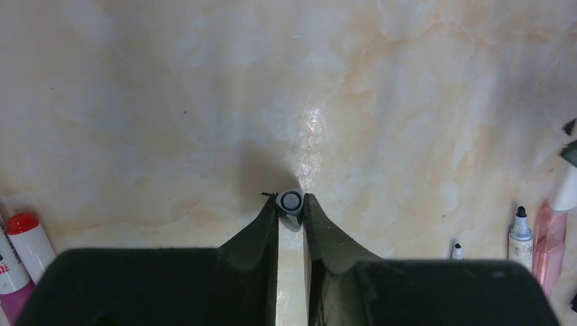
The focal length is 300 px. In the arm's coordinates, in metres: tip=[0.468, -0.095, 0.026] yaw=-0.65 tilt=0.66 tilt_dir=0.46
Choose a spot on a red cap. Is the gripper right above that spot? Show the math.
Red cap: pixel (22, 222)
Where the gripper would land: (293, 201)
Offset right in the image ≈ -0.111 m
Offset up in the image ≈ 0.006 m (measured in the arm's xy plane; from this camera angle, the point appears below the landing spot)
Image right, in the arm's axes = (cos(yaw), sin(yaw)) = (cos(-0.65), sin(-0.65)) = (0.796, -0.605)
Image up, in the arm's axes = (-sin(yaw), cos(yaw)) = (0.605, 0.796)
Move = offset right × image right + offset up × image up = -0.111 × (0.796, -0.605) + 0.006 × (0.605, 0.796) = (-0.085, 0.072) m
Goal = tip + move = (0.468, -0.095) + (-0.085, 0.072) = (0.383, -0.023) m
Length of the move = √((-0.085)² + 0.072²) = 0.111 m
Lined up (within 0.02 m)? 0.111 ≥ 0.02, so no
